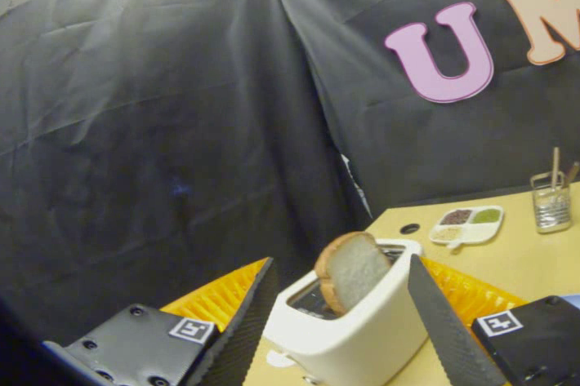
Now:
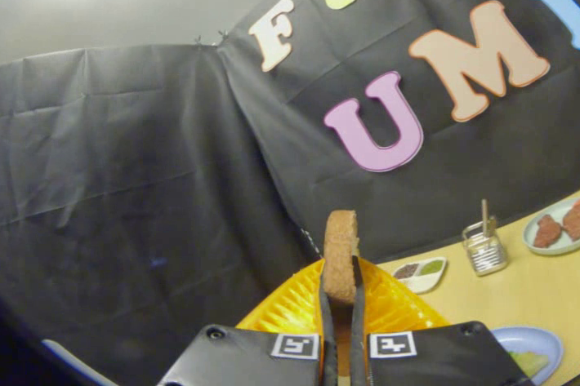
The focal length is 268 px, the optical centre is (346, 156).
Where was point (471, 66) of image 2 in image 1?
[550, 14]
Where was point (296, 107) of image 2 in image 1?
[355, 27]
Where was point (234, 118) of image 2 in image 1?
[285, 35]
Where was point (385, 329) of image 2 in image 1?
on the gripper
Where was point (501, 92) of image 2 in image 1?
[577, 46]
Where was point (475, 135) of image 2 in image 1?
[546, 84]
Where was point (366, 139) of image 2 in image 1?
[430, 66]
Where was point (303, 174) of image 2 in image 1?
[355, 98]
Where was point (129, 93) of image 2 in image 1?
[171, 4]
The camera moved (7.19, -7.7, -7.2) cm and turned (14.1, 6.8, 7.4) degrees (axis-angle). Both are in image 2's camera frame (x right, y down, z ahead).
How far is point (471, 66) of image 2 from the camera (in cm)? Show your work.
Same point in image 1: (550, 14)
Lens distortion: too large to triangulate
Depth ≈ 71.4 cm
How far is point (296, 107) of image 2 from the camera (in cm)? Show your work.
Same point in image 1: (355, 27)
Lens distortion: too large to triangulate
Depth ≈ 105.0 cm
